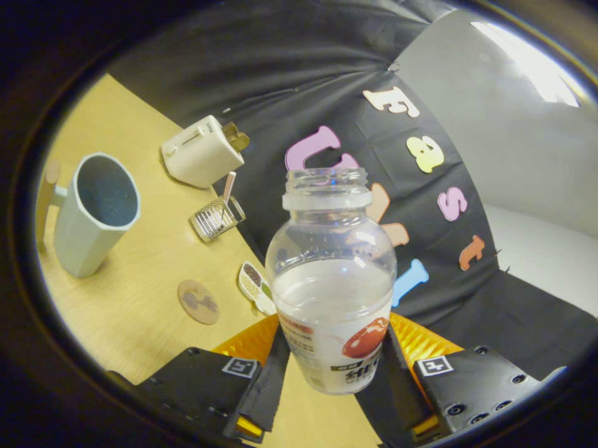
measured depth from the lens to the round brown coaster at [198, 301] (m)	0.245
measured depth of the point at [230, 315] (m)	0.293
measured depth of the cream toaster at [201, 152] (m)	0.395
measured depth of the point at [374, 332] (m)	0.084
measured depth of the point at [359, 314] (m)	0.078
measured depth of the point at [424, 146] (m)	0.954
